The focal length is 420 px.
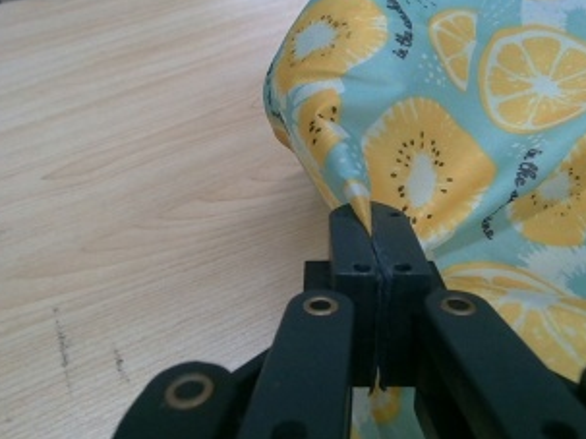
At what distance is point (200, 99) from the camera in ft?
0.898

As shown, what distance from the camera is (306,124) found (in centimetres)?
13.4

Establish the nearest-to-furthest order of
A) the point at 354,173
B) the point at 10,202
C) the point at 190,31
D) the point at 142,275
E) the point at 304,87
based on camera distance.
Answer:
1. the point at 354,173
2. the point at 304,87
3. the point at 142,275
4. the point at 10,202
5. the point at 190,31

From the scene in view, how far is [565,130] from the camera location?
167 mm

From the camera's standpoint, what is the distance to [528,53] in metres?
0.170

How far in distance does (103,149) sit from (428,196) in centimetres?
19.1

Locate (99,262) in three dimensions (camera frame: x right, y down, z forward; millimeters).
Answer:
(-95, 21, 214)

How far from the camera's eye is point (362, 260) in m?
0.085

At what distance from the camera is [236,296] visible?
0.667 ft

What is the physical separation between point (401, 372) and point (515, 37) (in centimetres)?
15.6

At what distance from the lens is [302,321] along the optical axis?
0.068 m

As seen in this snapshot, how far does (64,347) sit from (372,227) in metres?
0.161

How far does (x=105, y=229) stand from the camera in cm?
22.4

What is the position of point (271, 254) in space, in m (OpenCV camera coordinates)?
(-0.010, 0.018, 0.215)

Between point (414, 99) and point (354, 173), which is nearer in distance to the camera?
point (354, 173)

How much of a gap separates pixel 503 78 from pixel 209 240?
156 mm

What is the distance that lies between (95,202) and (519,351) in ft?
0.737

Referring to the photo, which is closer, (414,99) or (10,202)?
(414,99)

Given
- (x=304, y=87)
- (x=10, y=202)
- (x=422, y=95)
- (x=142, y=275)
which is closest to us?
(x=304, y=87)

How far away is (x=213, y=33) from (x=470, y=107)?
0.705ft

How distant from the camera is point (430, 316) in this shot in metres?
0.069

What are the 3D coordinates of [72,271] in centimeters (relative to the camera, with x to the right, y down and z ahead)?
(-10.7, 2.6, 21.2)

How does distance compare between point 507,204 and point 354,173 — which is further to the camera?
point 507,204
